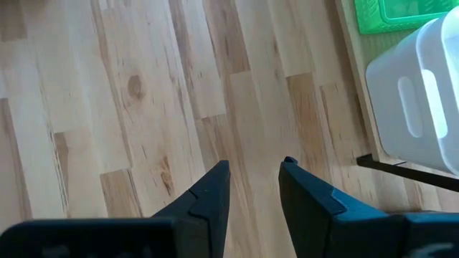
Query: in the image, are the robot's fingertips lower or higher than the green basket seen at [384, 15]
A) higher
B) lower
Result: B
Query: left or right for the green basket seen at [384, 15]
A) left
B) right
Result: B
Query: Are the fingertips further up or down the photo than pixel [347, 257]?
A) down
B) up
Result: B
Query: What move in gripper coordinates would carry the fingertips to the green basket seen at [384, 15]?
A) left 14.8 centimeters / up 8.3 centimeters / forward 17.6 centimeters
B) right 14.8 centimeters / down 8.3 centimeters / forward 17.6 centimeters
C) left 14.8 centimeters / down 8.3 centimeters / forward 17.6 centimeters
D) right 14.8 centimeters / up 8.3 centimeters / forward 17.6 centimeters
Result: D
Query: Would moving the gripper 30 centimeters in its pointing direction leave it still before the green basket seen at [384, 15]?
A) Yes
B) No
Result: B
